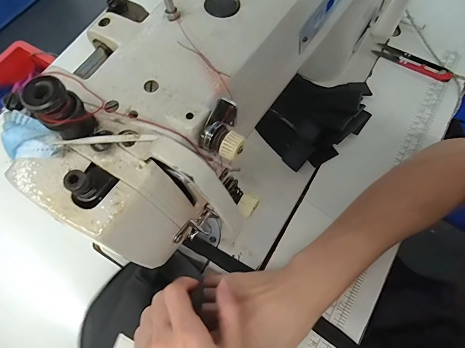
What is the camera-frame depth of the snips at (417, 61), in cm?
42.4
